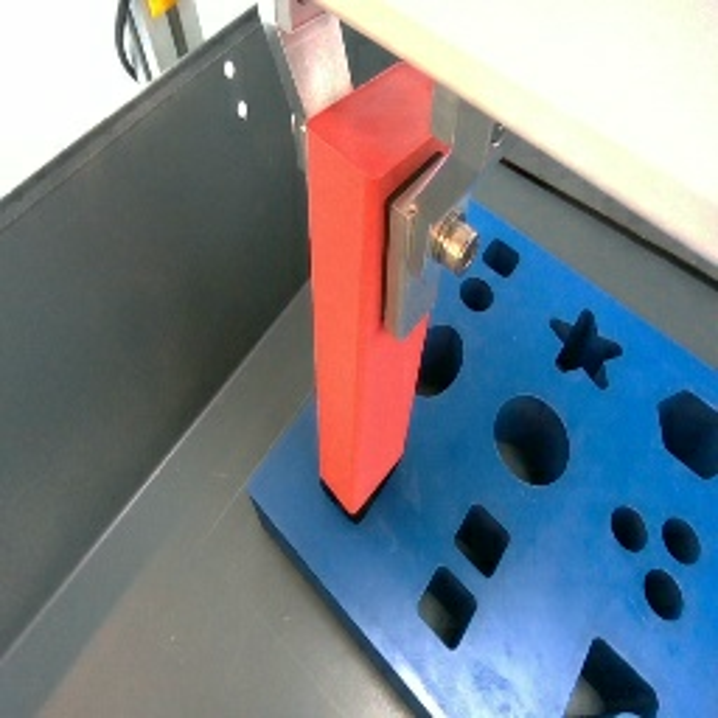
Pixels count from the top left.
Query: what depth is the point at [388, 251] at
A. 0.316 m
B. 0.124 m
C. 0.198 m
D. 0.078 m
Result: B
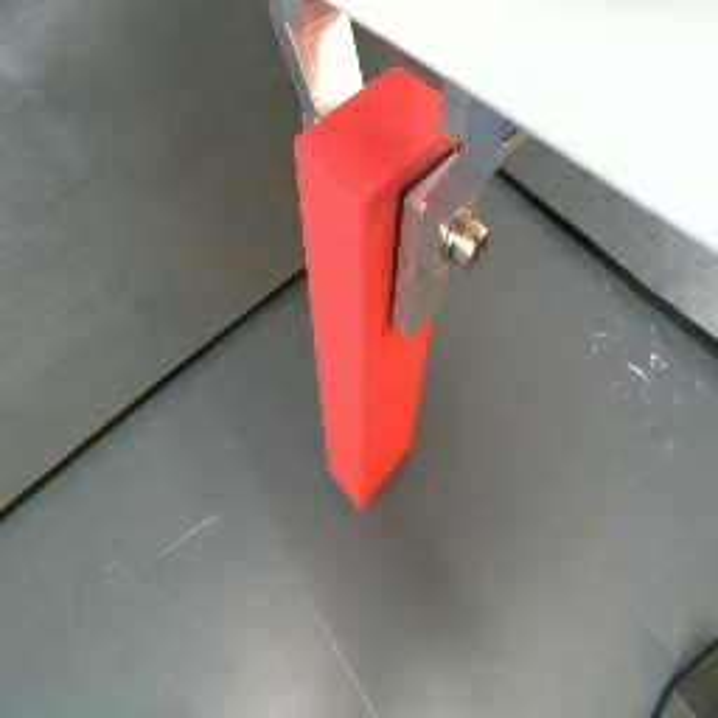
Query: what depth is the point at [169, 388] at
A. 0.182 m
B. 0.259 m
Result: B
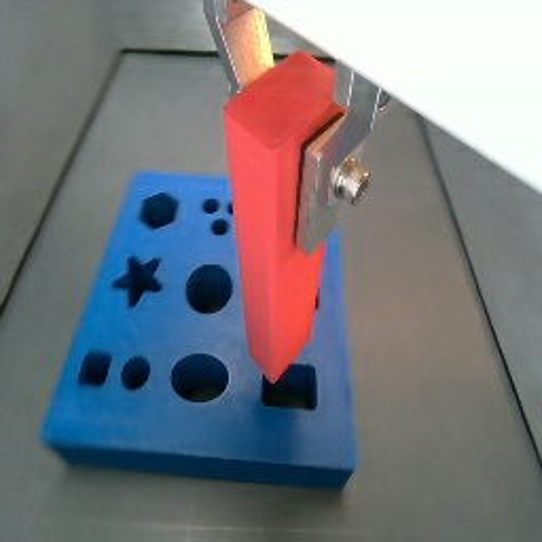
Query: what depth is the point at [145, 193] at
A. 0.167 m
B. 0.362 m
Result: B
